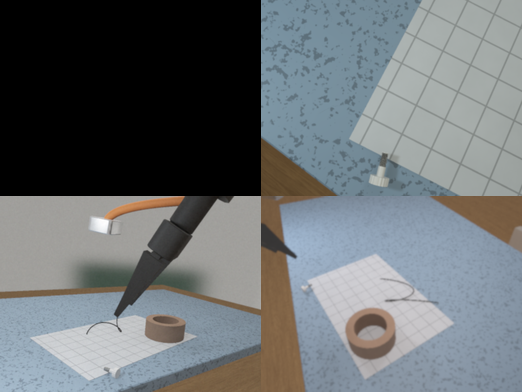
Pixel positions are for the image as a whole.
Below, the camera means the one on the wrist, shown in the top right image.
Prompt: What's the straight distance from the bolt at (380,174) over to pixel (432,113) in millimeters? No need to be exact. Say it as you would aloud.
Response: Eighty-five millimetres

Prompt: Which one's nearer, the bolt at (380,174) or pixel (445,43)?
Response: The bolt at (380,174)

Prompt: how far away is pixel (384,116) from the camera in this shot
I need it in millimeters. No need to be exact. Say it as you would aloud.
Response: Two hundred sixty-nine millimetres

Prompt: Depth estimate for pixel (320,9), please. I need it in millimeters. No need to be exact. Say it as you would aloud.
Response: Two hundred eighty-seven millimetres

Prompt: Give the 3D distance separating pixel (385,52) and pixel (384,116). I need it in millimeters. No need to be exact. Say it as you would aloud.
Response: Seventy-two millimetres

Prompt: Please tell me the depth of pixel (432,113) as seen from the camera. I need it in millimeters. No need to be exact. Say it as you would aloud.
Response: Two hundred seventy-three millimetres

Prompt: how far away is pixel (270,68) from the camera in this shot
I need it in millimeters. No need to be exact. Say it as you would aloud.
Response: Two hundred seventy-one millimetres

